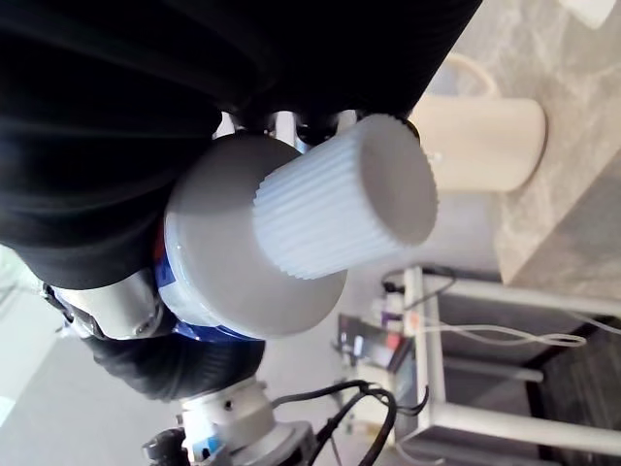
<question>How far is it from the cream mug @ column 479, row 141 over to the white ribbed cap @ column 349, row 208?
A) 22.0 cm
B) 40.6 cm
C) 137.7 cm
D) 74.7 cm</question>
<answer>A)</answer>
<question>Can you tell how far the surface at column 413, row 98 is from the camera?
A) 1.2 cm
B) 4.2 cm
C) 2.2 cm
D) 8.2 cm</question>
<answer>D)</answer>
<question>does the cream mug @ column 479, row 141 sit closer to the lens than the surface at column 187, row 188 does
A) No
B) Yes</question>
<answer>A)</answer>
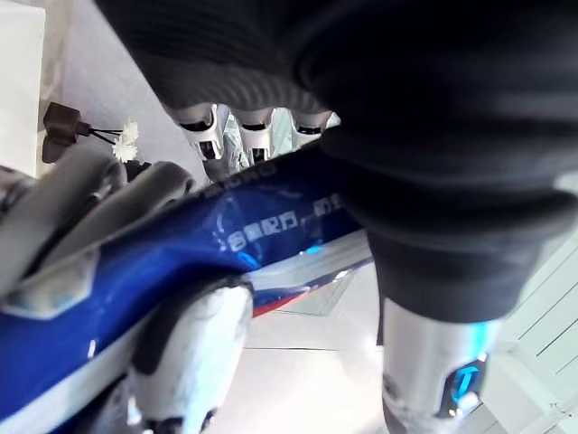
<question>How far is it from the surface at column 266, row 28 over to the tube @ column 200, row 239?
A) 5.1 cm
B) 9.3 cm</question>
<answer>A)</answer>
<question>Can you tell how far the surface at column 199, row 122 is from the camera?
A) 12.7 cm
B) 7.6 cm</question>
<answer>A)</answer>
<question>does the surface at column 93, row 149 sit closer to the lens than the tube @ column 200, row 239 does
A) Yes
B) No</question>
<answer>B)</answer>
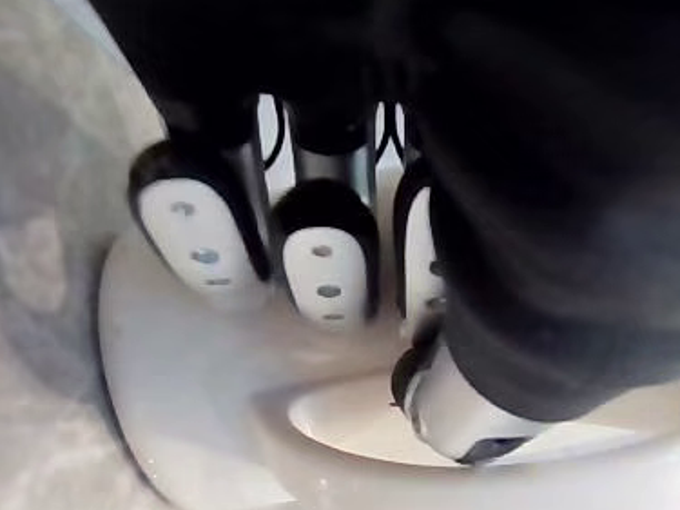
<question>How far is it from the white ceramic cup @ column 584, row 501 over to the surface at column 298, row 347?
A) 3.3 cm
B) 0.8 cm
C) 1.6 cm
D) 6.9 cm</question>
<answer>D)</answer>
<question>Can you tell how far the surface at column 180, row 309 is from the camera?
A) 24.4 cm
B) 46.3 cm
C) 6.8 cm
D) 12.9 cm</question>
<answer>D)</answer>
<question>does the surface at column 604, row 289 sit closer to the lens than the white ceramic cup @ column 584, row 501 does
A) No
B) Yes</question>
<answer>B)</answer>
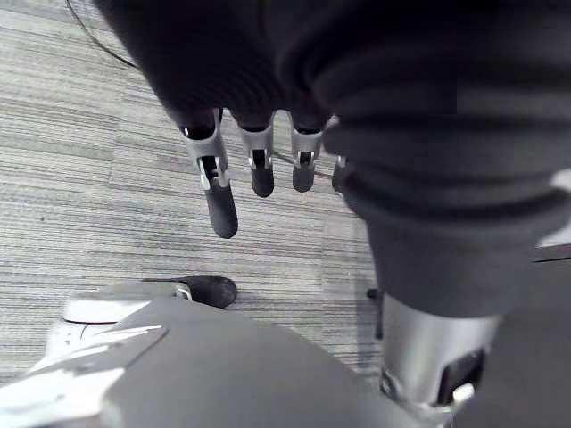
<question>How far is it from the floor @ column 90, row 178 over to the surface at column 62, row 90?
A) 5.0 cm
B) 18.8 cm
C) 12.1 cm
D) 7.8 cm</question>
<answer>B)</answer>
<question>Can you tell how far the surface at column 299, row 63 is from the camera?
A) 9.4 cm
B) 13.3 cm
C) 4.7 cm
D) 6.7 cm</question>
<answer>D)</answer>
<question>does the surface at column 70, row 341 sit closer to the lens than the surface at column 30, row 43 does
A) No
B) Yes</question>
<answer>B)</answer>
